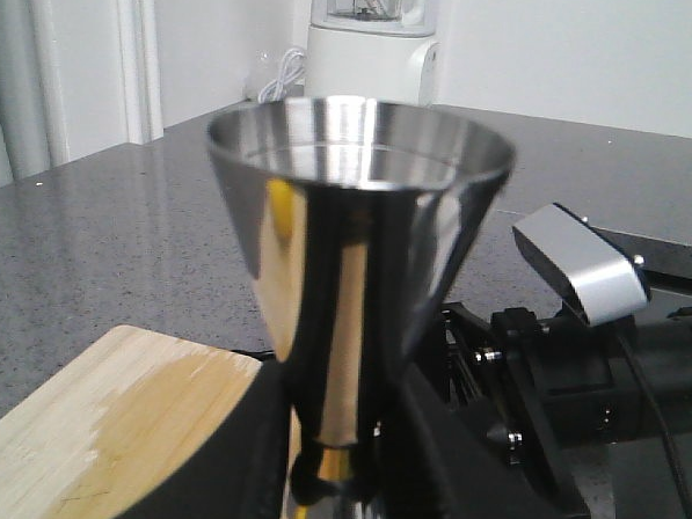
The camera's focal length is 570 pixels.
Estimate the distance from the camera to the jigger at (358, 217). about 7.0 cm
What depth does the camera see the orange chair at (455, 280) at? I can't see the orange chair here.
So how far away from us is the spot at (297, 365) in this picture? about 9.1 cm
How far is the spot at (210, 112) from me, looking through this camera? about 98.8 cm
